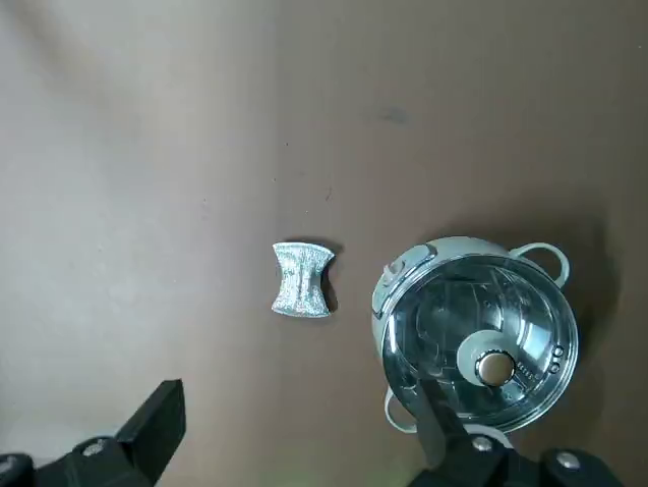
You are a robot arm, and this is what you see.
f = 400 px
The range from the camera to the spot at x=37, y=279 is 25.6 in.
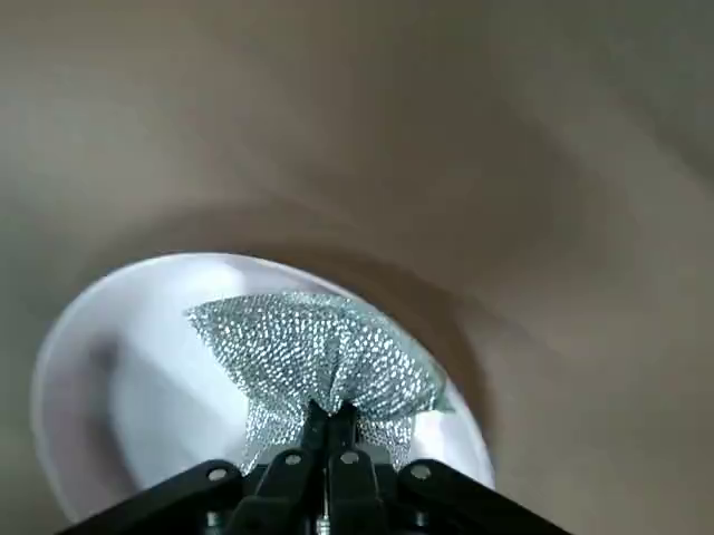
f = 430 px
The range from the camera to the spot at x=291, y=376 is 5.8 in.
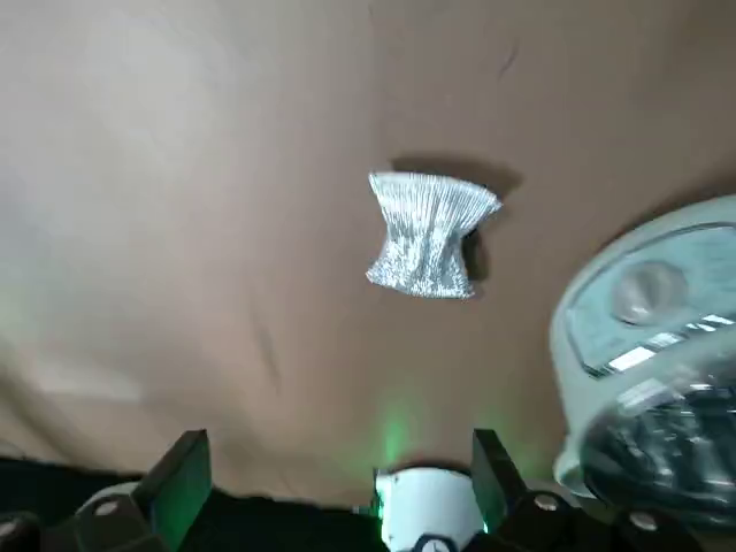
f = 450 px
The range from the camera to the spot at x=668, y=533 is 3.5 in.
